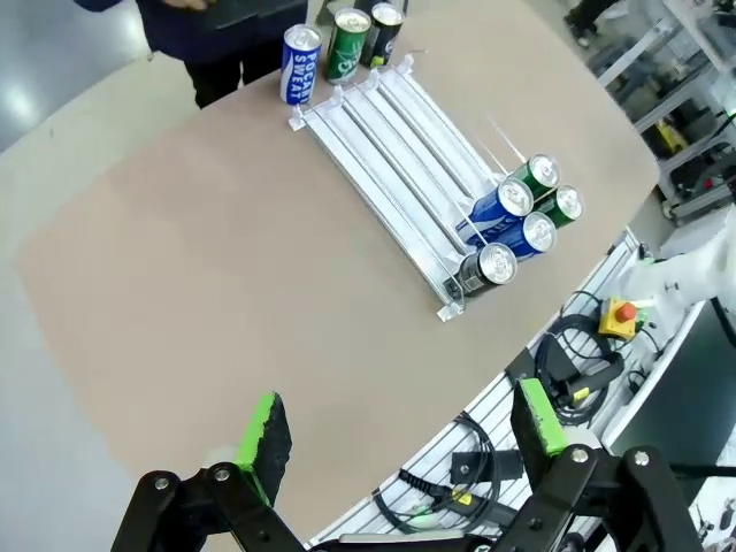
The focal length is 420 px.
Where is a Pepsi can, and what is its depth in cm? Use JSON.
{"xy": [497, 212], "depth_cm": 50.4}
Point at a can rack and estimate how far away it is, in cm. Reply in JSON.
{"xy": [407, 160], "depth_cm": 62.3}
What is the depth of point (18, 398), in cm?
102.3
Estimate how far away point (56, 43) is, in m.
1.430
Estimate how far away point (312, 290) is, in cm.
55.5
